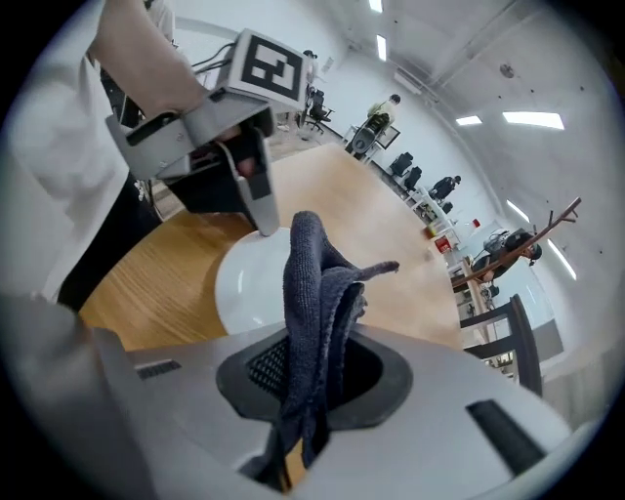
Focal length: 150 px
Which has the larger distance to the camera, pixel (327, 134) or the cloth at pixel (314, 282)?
pixel (327, 134)

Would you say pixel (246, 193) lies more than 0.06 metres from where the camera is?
Yes

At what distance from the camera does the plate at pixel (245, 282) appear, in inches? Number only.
5.5

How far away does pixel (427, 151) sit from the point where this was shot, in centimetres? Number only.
373.1

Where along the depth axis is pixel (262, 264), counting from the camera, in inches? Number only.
6.3

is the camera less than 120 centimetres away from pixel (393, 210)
Yes

